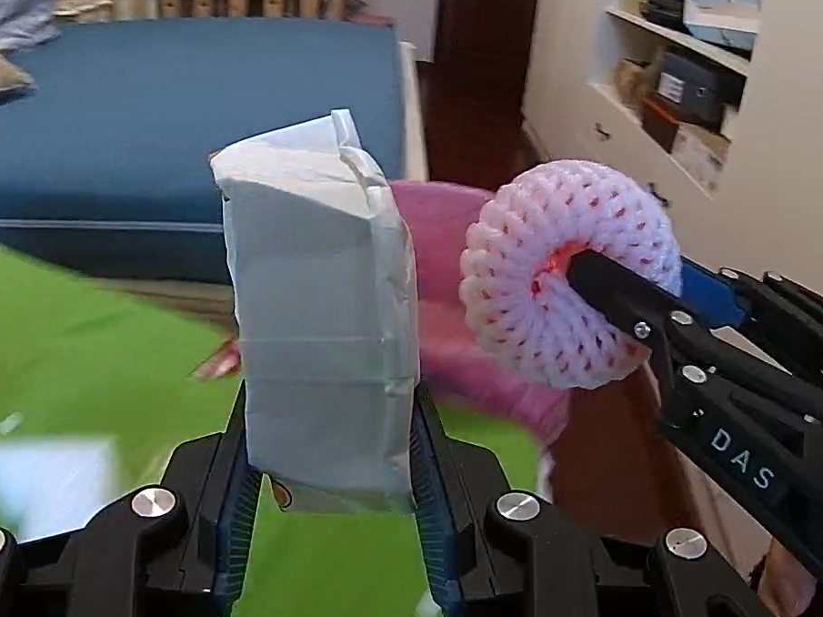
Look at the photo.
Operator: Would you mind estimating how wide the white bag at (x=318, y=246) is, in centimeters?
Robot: Around 3 centimeters
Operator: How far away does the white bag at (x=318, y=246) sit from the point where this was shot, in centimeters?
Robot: Around 9 centimeters
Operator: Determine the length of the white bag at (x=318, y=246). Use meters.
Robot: Around 0.08 meters
